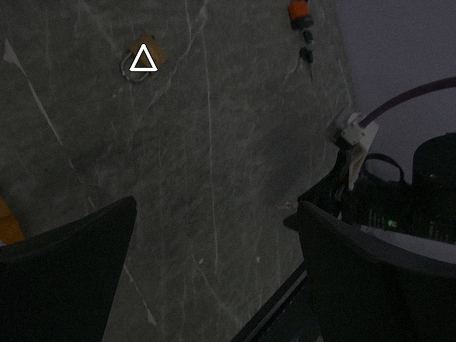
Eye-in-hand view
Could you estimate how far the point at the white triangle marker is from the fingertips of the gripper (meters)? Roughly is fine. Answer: 0.23 meters
